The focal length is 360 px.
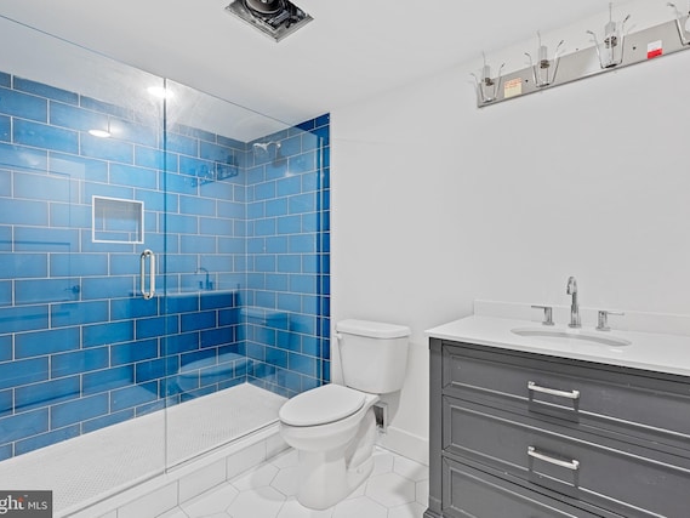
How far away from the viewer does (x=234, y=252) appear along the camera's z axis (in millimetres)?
2485

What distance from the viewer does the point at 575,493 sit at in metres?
1.12

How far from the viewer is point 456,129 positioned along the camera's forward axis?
1892 millimetres

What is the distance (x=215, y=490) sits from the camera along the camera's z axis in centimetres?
179

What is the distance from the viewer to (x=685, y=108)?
4.29 ft

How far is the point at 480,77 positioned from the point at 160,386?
101 inches

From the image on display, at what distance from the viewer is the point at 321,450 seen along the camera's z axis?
1.61 meters

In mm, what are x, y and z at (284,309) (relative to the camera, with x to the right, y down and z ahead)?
(-420, 355, 2553)

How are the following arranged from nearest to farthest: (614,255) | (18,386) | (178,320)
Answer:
1. (614,255)
2. (18,386)
3. (178,320)

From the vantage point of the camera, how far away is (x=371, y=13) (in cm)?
153

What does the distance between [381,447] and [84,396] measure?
1757 millimetres

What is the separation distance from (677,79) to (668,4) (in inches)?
10.9

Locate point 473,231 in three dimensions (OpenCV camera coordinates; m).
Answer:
(0.66, -0.14, 1.84)

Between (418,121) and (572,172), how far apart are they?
0.85 metres

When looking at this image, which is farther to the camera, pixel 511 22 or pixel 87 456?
pixel 87 456

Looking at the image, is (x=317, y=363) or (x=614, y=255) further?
(x=317, y=363)

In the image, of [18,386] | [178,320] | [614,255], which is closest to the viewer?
[614,255]

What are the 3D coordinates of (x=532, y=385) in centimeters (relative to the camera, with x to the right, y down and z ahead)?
(63, 42, 119)

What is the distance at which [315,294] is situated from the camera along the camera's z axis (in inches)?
99.6

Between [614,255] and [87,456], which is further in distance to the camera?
[87,456]

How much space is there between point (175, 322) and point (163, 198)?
32.1 inches

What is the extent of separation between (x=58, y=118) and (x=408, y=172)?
1.92 meters

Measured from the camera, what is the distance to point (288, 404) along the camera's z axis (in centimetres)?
175
